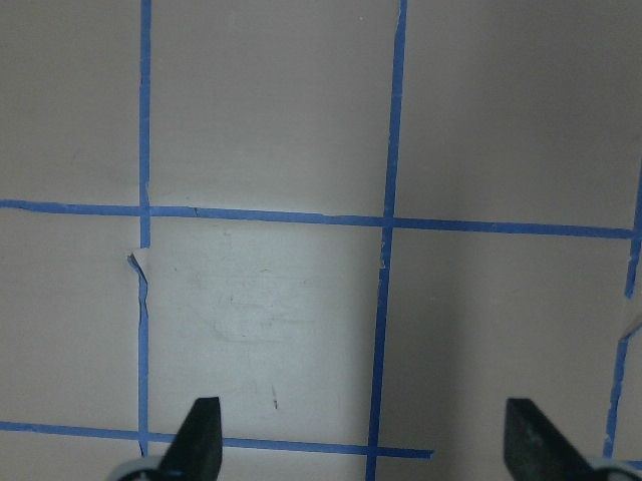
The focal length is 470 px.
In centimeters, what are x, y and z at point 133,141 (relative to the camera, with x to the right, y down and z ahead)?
(-18.6, -9.9, 45.6)

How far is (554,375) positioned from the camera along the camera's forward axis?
469 millimetres

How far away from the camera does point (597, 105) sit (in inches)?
17.23

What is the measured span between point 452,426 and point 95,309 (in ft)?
1.268

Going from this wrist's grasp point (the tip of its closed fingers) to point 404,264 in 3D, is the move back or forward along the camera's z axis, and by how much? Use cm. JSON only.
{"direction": "forward", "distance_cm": 30.1}

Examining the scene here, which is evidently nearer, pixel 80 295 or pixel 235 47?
pixel 235 47

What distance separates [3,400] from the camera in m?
0.492

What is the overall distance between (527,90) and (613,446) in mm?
371

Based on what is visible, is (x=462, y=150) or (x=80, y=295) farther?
(x=80, y=295)

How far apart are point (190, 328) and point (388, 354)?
204 mm

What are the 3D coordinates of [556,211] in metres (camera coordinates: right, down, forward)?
(0.225, -0.030, 0.450)

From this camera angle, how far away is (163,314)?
1.560 ft

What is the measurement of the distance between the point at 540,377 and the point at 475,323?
87mm

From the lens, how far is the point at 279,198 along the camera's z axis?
1.501ft

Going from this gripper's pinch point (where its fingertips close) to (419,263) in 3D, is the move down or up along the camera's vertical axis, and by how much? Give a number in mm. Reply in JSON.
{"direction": "up", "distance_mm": 37}

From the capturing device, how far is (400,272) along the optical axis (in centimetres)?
46.2

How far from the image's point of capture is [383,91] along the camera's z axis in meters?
0.442

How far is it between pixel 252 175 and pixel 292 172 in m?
0.040

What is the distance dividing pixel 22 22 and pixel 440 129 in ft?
1.365

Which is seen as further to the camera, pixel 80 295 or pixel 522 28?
pixel 80 295

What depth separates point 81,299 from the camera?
47.7 cm

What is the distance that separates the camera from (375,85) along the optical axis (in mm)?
442

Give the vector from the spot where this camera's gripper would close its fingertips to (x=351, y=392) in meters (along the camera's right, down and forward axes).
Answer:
(0.016, 0.097, 0.318)

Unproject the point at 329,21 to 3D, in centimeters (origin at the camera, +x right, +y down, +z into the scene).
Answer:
(0.5, -20.7, 43.6)

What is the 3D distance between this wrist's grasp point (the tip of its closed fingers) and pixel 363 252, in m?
0.306
